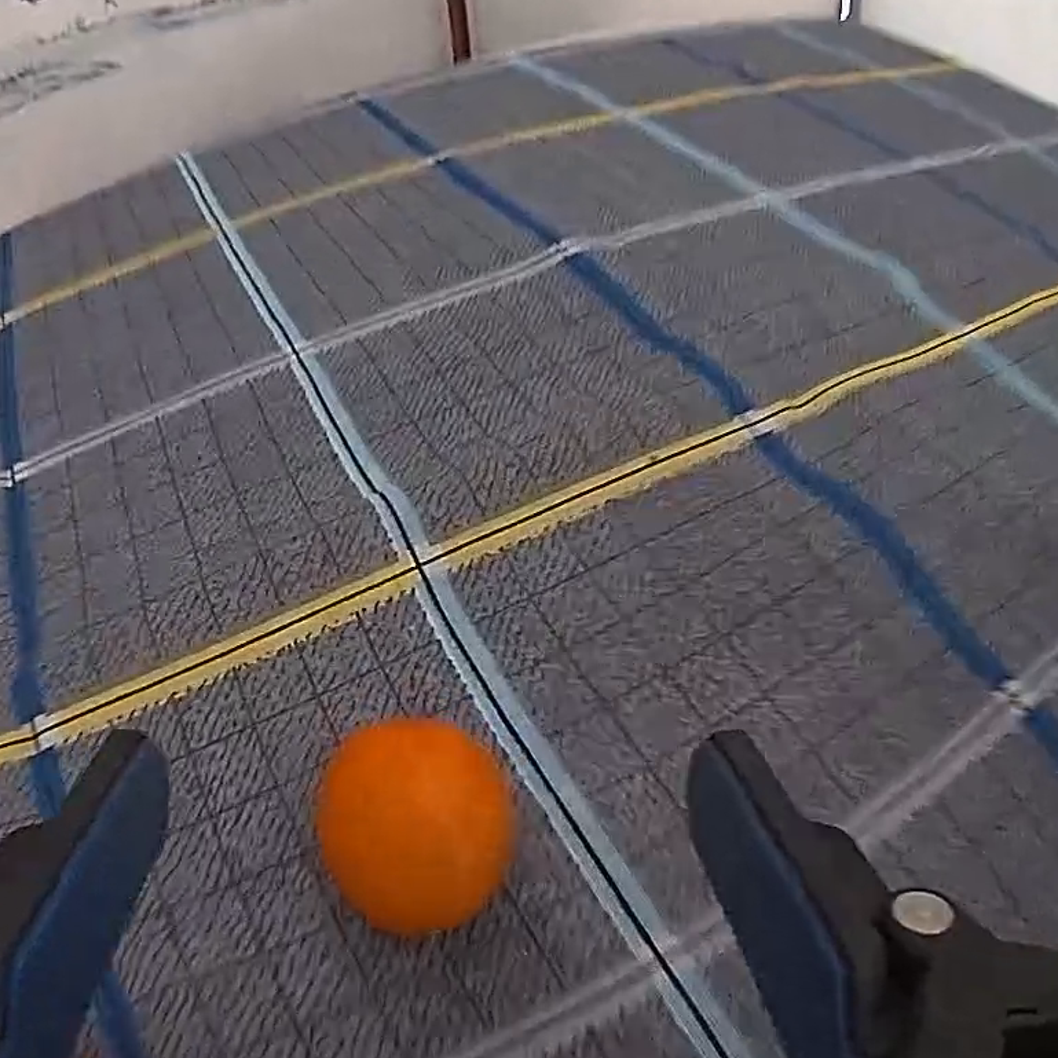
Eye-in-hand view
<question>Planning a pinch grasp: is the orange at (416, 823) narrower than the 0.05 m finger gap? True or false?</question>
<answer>True</answer>
